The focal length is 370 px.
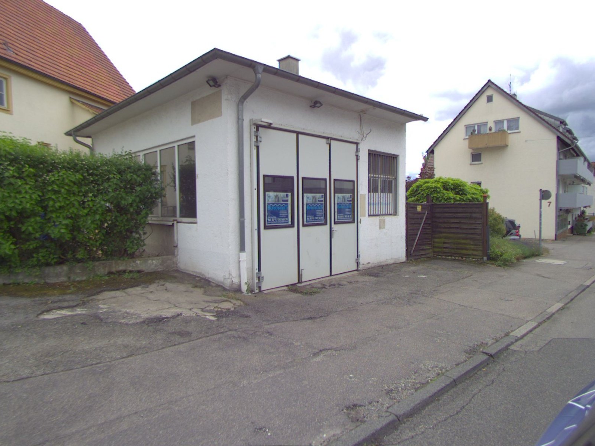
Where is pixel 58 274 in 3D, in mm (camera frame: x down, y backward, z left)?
(971, -6990, 4626)

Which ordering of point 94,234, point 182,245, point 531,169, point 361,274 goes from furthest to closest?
point 531,169 → point 361,274 → point 182,245 → point 94,234

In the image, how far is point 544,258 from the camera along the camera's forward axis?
1378 centimetres

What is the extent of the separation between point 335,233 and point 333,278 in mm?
1095

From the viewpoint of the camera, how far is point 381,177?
10854mm

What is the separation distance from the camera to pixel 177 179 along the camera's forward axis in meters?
8.36

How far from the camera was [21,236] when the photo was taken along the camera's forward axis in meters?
6.87

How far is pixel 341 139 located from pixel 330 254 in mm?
2703

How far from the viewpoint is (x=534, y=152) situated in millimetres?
32390

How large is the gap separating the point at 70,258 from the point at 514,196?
3560 centimetres

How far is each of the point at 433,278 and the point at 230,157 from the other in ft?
18.3

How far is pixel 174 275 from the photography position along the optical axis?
301 inches

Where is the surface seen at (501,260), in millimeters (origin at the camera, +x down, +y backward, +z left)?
(1134, -11880, -6386)

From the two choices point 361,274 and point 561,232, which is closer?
point 361,274

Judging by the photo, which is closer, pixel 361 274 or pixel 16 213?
pixel 16 213

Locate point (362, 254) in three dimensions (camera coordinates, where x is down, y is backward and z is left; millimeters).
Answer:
(806, -10040, -1754)

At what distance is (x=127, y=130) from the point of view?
10.2 m

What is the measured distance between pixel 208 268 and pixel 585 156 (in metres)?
43.5

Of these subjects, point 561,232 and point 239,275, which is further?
point 561,232

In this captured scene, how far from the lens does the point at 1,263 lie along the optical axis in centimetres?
654

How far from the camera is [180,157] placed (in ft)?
27.2

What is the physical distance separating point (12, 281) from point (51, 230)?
109 centimetres

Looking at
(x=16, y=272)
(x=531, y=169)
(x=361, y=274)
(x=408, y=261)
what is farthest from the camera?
(x=531, y=169)
